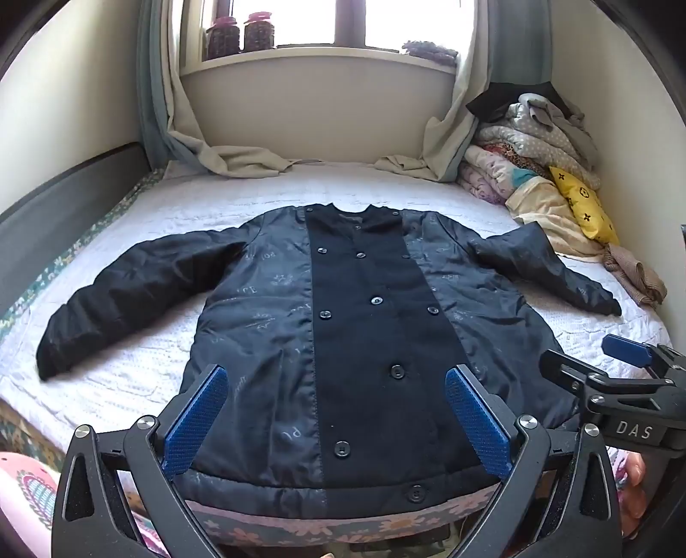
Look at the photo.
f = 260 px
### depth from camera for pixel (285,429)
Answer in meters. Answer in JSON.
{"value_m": 0.206}

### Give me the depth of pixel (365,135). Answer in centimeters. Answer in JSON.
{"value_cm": 99.5}

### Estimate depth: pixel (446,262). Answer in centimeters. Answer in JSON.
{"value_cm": 42.7}

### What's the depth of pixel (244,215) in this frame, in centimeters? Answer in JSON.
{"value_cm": 62.1}

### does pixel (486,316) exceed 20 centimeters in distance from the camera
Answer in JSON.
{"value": true}

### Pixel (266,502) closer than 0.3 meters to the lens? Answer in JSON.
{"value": true}

